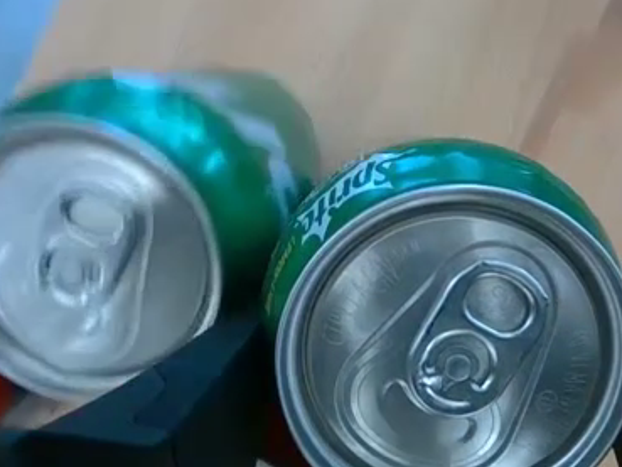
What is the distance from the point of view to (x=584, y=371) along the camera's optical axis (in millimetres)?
82

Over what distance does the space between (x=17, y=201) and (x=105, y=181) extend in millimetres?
16

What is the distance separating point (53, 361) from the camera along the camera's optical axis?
101mm

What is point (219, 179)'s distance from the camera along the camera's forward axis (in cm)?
10.3

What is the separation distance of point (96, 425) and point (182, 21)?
7.99 inches

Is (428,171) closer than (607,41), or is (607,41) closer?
(428,171)

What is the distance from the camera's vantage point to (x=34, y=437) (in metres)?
0.038

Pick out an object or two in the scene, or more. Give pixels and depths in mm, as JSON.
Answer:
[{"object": "upright green can", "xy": [454, 331], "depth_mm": 85}]

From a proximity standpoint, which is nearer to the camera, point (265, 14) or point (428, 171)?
point (428, 171)

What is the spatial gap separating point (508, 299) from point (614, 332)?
0.016 m

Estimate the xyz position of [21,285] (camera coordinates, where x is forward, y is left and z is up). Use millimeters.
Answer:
(100, 50, -9)

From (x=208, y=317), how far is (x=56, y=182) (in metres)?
0.034

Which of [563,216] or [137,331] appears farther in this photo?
[137,331]

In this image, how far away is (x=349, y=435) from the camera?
0.087 metres

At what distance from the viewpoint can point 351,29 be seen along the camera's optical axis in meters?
0.223

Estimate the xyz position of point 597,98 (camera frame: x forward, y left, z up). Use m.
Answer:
(0.347, -0.192, 0.090)

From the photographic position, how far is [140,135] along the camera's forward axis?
9.5cm

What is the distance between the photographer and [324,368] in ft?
0.285
